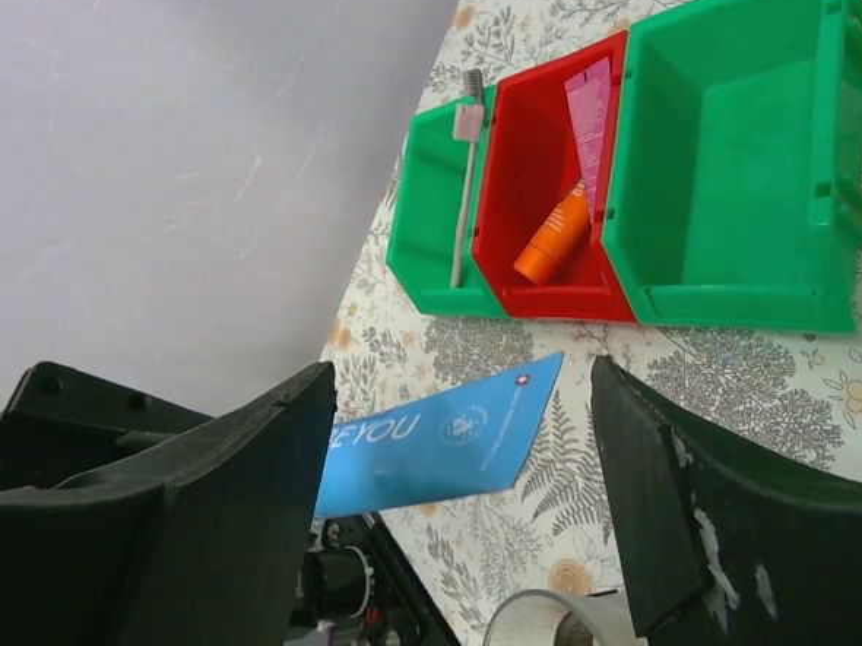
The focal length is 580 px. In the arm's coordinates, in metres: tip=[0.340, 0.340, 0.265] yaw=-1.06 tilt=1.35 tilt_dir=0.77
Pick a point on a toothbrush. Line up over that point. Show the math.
Toothbrush: pixel (469, 116)
Going straight down, the gripper lands at: (480, 378)
Error right in the picture ≈ -0.167 m
Error up in the picture ≈ 0.259 m
Picture right, in the arm's axes = (cos(yaw), sin(yaw)) = (cos(-1.06), sin(-1.06)) = (0.489, -0.872)
Picture up, in the arm's axes = (-sin(yaw), cos(yaw)) = (0.872, 0.489)
Move = error right · picture right + error up · picture up = -0.167 · (0.489, -0.872) + 0.259 · (0.872, 0.489) = (0.144, 0.272) m
New position = tip + move = (0.340, 0.340) + (0.144, 0.272) = (0.484, 0.612) m
Length of the move = √(0.144² + 0.272²) = 0.308 m
Lined up before the move (within 0.02 m)? 0.308 ≥ 0.02, so no
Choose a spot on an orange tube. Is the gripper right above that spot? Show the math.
Orange tube: pixel (566, 225)
Going straight down, the gripper lands at: (480, 378)
Error right in the picture ≈ -0.125 m, after correcting for the viewing angle (in raw pixels, the point is right of the landing spot)
Error up in the picture ≈ 0.165 m
Picture right, in the arm's axes = (cos(yaw), sin(yaw)) = (cos(-1.06), sin(-1.06)) = (0.489, -0.872)
Picture up, in the arm's axes = (-sin(yaw), cos(yaw)) = (0.872, 0.489)
Move = error right · picture right + error up · picture up = -0.125 · (0.489, -0.872) + 0.165 · (0.872, 0.489) = (0.083, 0.190) m
New position = tip + move = (0.340, 0.340) + (0.083, 0.190) = (0.423, 0.530) m
Length of the move = √(0.083² + 0.190²) = 0.207 m
Lined up (within 0.02 m)? 0.207 ≥ 0.02, so no
